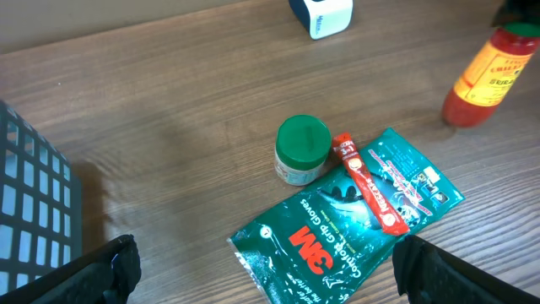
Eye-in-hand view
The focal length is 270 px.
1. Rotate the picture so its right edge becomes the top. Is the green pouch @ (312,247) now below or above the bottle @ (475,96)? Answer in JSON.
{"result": "below"}
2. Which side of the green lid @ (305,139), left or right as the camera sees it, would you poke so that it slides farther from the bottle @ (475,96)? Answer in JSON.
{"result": "right"}
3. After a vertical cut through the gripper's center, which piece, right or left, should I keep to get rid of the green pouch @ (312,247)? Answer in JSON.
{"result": "left"}
